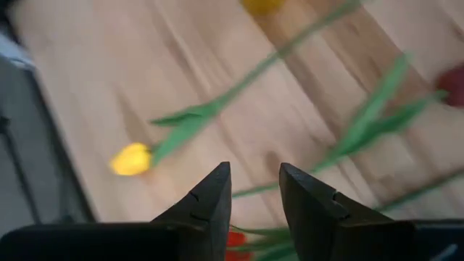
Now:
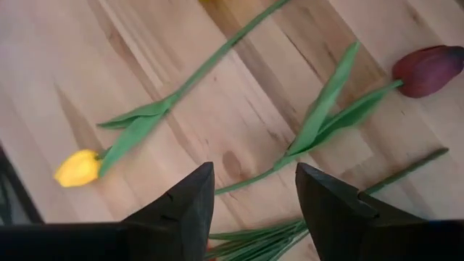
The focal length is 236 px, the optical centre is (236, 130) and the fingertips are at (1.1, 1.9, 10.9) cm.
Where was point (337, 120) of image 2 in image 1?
[378, 127]
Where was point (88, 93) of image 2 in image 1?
[142, 93]
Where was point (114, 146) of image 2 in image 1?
[165, 141]
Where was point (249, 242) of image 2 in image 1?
[285, 238]
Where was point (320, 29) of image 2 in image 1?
[366, 44]
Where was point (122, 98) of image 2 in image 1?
[174, 98]
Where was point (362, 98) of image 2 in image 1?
[404, 107]
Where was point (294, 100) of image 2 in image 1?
[337, 108]
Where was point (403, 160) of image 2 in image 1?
[444, 168]
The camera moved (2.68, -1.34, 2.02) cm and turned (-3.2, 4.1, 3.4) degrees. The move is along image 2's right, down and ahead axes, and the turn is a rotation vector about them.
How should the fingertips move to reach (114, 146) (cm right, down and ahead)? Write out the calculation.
Match in image 1: (165, 141)
Lens distortion: small
With the camera's turn undone = (165, 141) rotated by (3.2, -4.1, -3.4) degrees = (147, 133)
Disparity in x = 147 − 114 = 33 px
Pixels from centre = 147 − 236 = -89 px
Depth = (focal length × move right − pixels from centre × move ahead) / disparity = (236 × 2.68 − (-89) × 2.02) / 33 = (632.48 − (-179.78)) / 33 = 812.26 / 33 = 24.6 cm
Right of the camera = (x − centre x) × depth / focal length = (114 − 236) × 24.6 / 236 = -12.7 cm
Down from the camera = (y − centre y) × depth / focal length = (146 − 130) × 24.6 / 236 = 1.7 cm
Offset = (right, down, depth) − fingertips = (-12.7, 1.7, 24.6) − (1.1, 1.9, 10.9) = (-13.8, -0.2, 13.7) cm
Between the fingers? no
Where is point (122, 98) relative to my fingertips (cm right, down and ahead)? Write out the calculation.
Match in image 1: (174, 98)
Lens distortion: small
With the camera's turn undone = (174, 98) rotated by (3.2, -4.1, -3.4) degrees = (153, 88)
Disparity in x = 153 − 122 = 31 px
Pixels from centre = 153 − 236 = -83 px
Depth = (focal length × move right − pixels from centre × move ahead) / disparity = (236 × 2.68 − (-83) × 2.02) / 31 = (632.48 − (-167.66)) / 31 = 800.14 / 31 = 25.8 cm
Right of the camera = (x − centre x) × depth / focal length = (122 − 236) × 25.8 / 236 = -12.5 cm
Down from the camera = (y − centre y) × depth / focal length = (98 − 130) × 25.8 / 236 = -3.5 cm
Offset = (right, down, depth) − fingertips = (-12.5, -3.5, 25.8) − (1.1, 1.9, 10.9) = (-13.6, -5.4, 14.9) cm
Between the fingers? no
